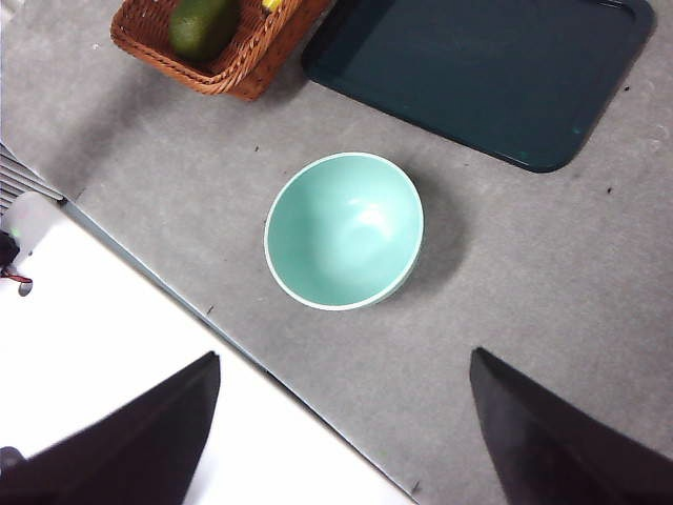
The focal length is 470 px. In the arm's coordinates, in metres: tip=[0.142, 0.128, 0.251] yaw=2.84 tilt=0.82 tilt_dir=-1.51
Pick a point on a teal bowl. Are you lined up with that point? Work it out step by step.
Teal bowl: at (344, 223)
Where the gripper would land, going straight down: (463, 415)
Offset right in the picture ≈ -0.083 m
Offset up in the picture ≈ 0.151 m
Picture right, in the arm's axes = (cos(yaw), sin(yaw)) = (cos(2.84), sin(2.84)) = (-0.955, 0.297)
Picture up, in the arm's axes = (-sin(yaw), cos(yaw)) = (-0.297, -0.955)
Move = offset right × picture right + offset up × picture up = -0.083 × (-0.955, 0.297) + 0.151 × (-0.297, -0.955) = (0.034, -0.169) m
Target = tip + move = (0.142, 0.128) + (0.034, -0.169) = (0.176, -0.041) m
Distance to move = √(0.034² + (-0.169)²) = 0.172 m
Lined up (within 0.02 m)? 0.172 ≥ 0.02, so no
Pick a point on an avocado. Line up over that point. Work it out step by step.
Avocado: at (202, 26)
Where the gripper would land, going straight down: (463, 415)
Offset right in the picture ≈ -0.205 m
Offset up in the picture ≈ 0.350 m
Picture right, in the arm's axes = (cos(yaw), sin(yaw)) = (cos(2.84), sin(2.84)) = (-0.955, 0.297)
Picture up, in the arm's axes = (-sin(yaw), cos(yaw)) = (-0.297, -0.955)
Move = offset right × picture right + offset up × picture up = -0.205 × (-0.955, 0.297) + 0.350 × (-0.297, -0.955) = (0.092, -0.395) m
Target = tip + move = (0.142, 0.128) + (0.092, -0.395) = (0.234, -0.267) m
Distance to move = √(0.092² + (-0.395)²) = 0.406 m
Lined up before the move (within 0.02 m)? 0.406 ≥ 0.02, so no
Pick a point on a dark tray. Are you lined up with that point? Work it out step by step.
Dark tray: at (512, 79)
Where the gripper would land, going straight down: (463, 415)
Offset right in the picture ≈ 0.063 m
Offset up in the picture ≈ 0.256 m
Picture right, in the arm's axes = (cos(yaw), sin(yaw)) = (cos(2.84), sin(2.84)) = (-0.955, 0.297)
Picture up, in the arm's axes = (-sin(yaw), cos(yaw)) = (-0.297, -0.955)
Move = offset right × picture right + offset up × picture up = 0.063 × (-0.955, 0.297) + 0.256 × (-0.297, -0.955) = (-0.136, -0.226) m
Target = tip + move = (0.142, 0.128) + (-0.136, -0.226) = (0.006, -0.098) m
Distance to move = √((-0.136)² + (-0.226)²) = 0.264 m
Lined up (within 0.02 m)? 0.264 ≥ 0.02, so no
